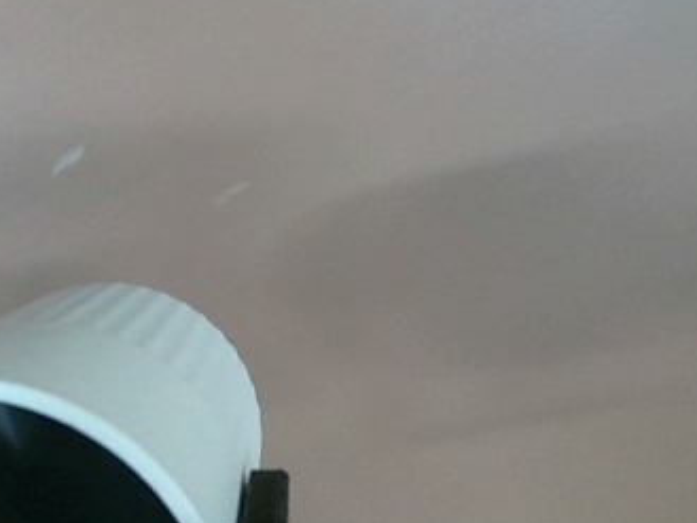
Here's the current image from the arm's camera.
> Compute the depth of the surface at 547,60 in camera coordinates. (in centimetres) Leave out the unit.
31.2
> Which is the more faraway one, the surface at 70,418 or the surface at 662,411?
surface at 662,411
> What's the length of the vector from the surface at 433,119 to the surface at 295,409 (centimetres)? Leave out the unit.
13.3
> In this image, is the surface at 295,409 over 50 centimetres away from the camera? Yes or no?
no
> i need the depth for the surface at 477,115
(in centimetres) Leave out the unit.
31.7
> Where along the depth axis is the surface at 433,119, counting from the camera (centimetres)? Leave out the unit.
31.7
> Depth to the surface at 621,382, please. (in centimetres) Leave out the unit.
34.8
